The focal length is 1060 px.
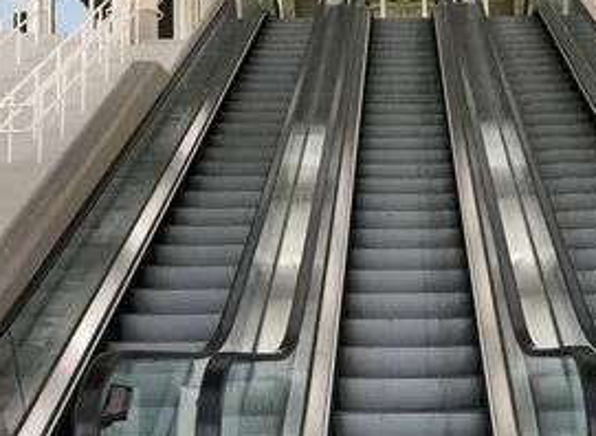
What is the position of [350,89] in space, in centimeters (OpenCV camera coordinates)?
(54, -129, 1062)

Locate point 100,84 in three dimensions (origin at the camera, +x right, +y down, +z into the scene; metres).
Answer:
(-2.31, -1.56, 12.68)

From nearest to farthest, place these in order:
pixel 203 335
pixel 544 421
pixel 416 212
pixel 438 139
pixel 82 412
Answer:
pixel 82 412 < pixel 544 421 < pixel 203 335 < pixel 416 212 < pixel 438 139

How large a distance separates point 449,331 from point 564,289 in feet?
5.29

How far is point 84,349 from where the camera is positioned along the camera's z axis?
662 centimetres

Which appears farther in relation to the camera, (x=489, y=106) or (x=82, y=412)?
(x=489, y=106)

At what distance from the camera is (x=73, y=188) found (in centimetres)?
784

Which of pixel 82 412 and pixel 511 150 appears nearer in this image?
pixel 82 412

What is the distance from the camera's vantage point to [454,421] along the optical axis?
6042 mm

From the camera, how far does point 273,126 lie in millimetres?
10730

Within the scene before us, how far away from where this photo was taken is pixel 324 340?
21.4 ft

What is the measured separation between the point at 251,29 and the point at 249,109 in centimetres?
287

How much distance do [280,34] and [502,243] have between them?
857 cm

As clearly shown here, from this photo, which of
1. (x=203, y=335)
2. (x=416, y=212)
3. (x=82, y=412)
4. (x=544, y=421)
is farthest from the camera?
(x=416, y=212)

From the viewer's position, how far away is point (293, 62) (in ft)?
42.6

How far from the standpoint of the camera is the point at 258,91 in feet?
38.9

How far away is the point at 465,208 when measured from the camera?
8.43 m

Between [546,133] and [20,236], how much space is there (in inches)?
208

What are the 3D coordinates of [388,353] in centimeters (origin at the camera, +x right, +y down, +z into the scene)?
(58, 86, 673)

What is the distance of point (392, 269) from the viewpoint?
7.96 meters

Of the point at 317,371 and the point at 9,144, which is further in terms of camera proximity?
the point at 9,144

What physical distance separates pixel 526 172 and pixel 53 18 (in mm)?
18099

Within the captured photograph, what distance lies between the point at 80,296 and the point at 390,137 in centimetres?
450
